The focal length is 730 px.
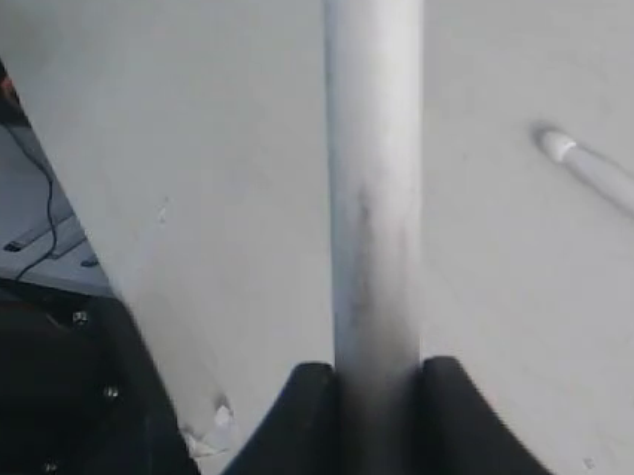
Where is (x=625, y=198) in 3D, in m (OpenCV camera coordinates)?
(0.147, -0.018, 0.341)

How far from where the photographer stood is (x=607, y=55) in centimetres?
36.9

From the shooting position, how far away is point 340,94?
0.330 feet

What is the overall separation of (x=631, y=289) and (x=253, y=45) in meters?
0.34

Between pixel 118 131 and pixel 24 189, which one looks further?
pixel 24 189

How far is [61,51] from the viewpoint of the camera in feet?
2.44

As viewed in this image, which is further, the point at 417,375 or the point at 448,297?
the point at 448,297

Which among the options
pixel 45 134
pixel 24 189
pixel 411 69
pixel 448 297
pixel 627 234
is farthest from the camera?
pixel 24 189

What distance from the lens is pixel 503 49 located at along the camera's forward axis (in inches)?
16.19

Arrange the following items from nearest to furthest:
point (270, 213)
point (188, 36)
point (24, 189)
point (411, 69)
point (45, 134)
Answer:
point (411, 69)
point (270, 213)
point (188, 36)
point (45, 134)
point (24, 189)

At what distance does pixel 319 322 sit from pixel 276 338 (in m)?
0.03

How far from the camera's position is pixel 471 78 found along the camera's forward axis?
0.42 meters

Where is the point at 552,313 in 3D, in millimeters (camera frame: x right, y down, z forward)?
(113, 37, 348)

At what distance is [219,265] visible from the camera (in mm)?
507

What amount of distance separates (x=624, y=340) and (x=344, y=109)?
26.8 cm

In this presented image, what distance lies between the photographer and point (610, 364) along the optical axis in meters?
0.32

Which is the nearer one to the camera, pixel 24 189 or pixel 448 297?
pixel 448 297

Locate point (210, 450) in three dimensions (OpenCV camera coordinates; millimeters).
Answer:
(-65, 130, 462)

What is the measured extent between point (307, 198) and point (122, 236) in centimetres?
18.6

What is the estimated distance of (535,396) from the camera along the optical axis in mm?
342

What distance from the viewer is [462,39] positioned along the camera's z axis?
0.43 meters

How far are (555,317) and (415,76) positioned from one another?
0.27 m

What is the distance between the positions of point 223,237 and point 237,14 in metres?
0.19
